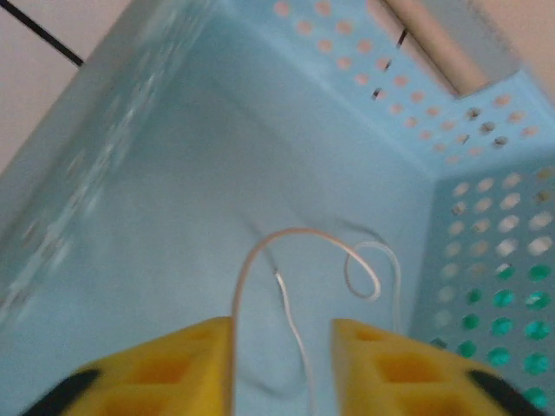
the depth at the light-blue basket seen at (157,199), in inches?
approximately 5.7 inches
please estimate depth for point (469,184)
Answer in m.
approximately 0.226 meters
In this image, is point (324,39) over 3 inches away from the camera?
yes
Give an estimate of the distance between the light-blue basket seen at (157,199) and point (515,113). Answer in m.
approximately 0.191 meters
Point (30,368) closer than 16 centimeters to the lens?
yes
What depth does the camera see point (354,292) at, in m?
approximately 0.192 meters
